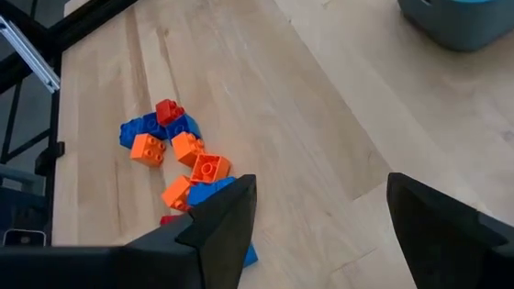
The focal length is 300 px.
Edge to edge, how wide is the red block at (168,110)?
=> Approximately 1.2 inches
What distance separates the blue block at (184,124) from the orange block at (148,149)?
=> Approximately 2.1 inches
